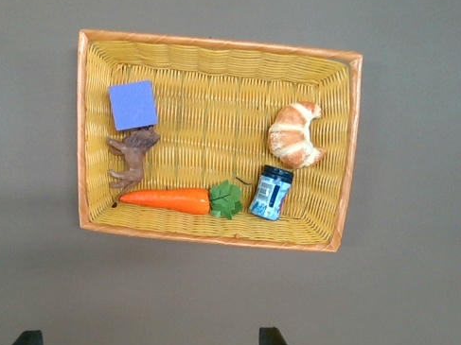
To widen the gap between the cube @ <132, 99> and the croissant @ <290, 143> by moving only the croissant @ <290, 143>, should it be shoved left or right in the image?

Right.

If the cube @ <132, 99> is tapped gently on its left side as the camera sees it, so it shifts a bit, are the croissant @ <290, 143> and the cube @ <132, 99> further apart or closer together afterwards?

Closer together.

Which would use up less space in a suitcase: the cube @ <132, 99> or the basket @ <222, 91>?

The cube.

Lit by the same flash from equal distance, which of the cube @ <132, 99> or the basket @ <222, 91> would block more of the light?

The basket.

